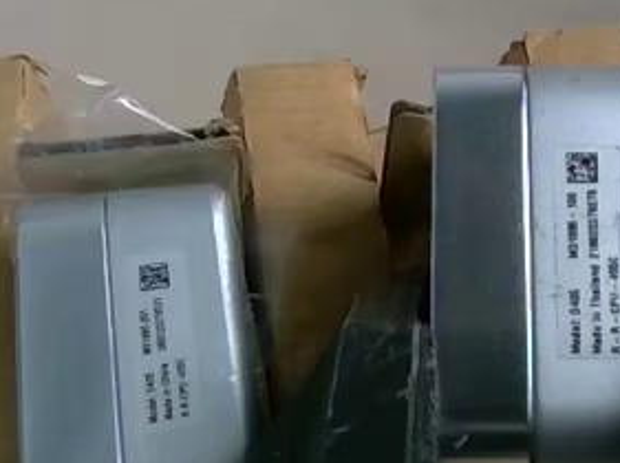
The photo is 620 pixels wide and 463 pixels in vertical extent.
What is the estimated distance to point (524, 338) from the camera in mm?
75

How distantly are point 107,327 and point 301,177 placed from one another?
0.033 meters

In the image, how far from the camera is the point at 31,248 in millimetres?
101

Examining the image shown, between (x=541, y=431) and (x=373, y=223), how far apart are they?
0.046 m

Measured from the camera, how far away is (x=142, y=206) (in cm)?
10.4

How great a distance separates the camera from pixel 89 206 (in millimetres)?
104

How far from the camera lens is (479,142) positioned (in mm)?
82

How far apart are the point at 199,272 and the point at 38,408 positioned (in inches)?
0.84

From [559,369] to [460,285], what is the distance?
0.038ft

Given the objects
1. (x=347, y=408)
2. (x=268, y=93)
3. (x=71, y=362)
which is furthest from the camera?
(x=268, y=93)

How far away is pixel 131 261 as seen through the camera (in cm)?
10.0

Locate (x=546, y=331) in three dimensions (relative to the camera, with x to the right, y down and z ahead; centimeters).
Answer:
(2.1, 0.9, 7.5)

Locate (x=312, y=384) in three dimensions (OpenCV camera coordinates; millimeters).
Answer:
(0, 13, 72)

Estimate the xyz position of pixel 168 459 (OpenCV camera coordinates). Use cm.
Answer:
(-1.4, 2.3, 8.9)

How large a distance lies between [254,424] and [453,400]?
0.026 meters

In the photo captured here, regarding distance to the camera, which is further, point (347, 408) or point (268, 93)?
point (268, 93)

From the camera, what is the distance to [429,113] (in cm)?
11.3

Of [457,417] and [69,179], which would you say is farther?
[69,179]

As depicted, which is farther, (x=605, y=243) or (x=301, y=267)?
(x=301, y=267)

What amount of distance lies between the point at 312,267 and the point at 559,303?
0.042m

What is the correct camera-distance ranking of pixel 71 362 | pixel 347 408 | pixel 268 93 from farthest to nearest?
pixel 268 93 > pixel 71 362 > pixel 347 408

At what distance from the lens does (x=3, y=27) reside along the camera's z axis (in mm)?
166

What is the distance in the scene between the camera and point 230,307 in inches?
3.91
